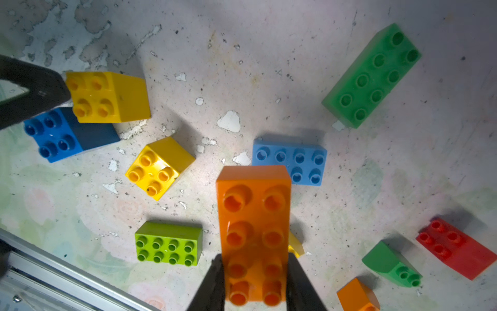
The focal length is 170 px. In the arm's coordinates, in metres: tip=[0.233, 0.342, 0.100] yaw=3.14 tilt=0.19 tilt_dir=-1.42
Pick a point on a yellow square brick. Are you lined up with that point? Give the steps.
Yellow square brick: at (109, 95)
Where the gripper would land: (252, 261)
Offset right in the image: about -0.100 m
Offset up in the image: about 0.082 m
Image right, in the arm's axes = (cos(yaw), sin(yaw)) = (cos(3.14), sin(3.14)) = (-1.000, 0.002)
Image up, in the arm's axes = (-sin(yaw), cos(yaw)) = (-0.002, -1.000)
Move = offset right * image right + offset up * image up = -0.100 * (-1.000, 0.002) + 0.082 * (-0.002, -1.000) = (0.100, -0.082) m
New position = tip + move = (0.233, 0.342) + (0.100, -0.082) = (0.333, 0.260) m
Distance to move = sqrt(0.100^2 + (-0.082)^2) = 0.129 m
Lined up (within 0.02 m)? 0.129 >= 0.02, so no
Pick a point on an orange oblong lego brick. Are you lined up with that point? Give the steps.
Orange oblong lego brick: at (252, 188)
Where the gripper would land: (252, 261)
Offset right in the image: about 0.000 m
Offset up in the image: about 0.045 m
Image right, in the arm's axes = (cos(yaw), sin(yaw)) = (cos(3.14), sin(3.14)) = (-1.000, 0.002)
Image up, in the arm's axes = (-sin(yaw), cos(yaw)) = (-0.002, -1.000)
Move = offset right * image right + offset up * image up = 0.000 * (-1.000, 0.002) + 0.045 * (-0.002, -1.000) = (0.000, -0.045) m
New position = tip + move = (0.233, 0.342) + (0.000, -0.045) = (0.233, 0.297) m
Distance to move = sqrt(0.000^2 + (-0.045)^2) = 0.045 m
Lined up (within 0.02 m)? 0.045 >= 0.02, so no
